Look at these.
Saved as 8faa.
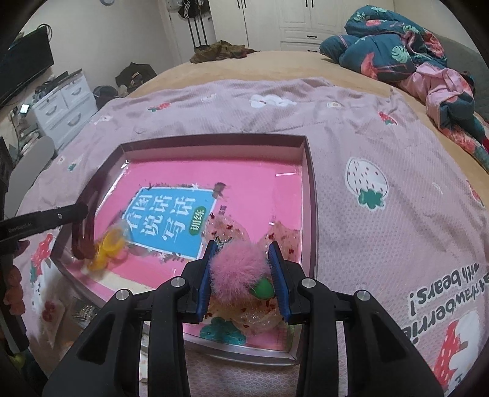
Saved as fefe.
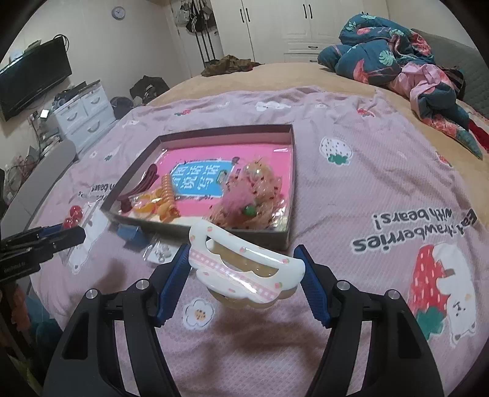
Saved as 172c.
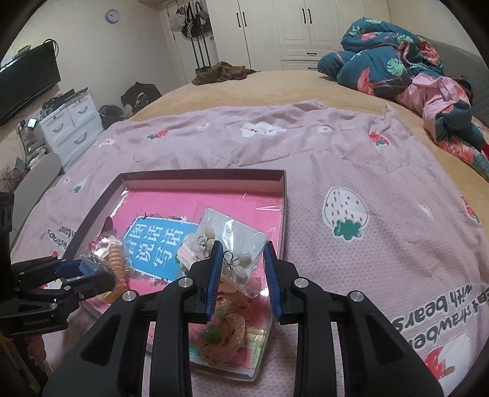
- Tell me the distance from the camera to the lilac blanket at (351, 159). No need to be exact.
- Around 0.27 meters.
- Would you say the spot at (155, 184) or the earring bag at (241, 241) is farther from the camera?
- The spot at (155, 184).
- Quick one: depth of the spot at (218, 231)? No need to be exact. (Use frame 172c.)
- Around 0.14 meters.
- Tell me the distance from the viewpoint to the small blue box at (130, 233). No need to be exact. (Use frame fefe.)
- Around 0.22 meters.
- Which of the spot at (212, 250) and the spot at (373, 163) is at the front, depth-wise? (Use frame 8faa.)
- The spot at (212, 250).
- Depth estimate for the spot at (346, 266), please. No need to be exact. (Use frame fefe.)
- Around 0.17 meters.
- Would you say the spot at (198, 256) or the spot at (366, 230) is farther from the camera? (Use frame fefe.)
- The spot at (366, 230).
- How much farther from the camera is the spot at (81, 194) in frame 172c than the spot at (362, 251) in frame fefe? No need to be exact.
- 0.17 meters.
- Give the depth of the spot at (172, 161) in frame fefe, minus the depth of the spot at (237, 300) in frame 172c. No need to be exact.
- 0.23 meters.
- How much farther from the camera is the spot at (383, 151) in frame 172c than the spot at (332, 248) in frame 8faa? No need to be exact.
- 0.12 meters.
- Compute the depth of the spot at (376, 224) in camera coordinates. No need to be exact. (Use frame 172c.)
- Around 0.18 meters.
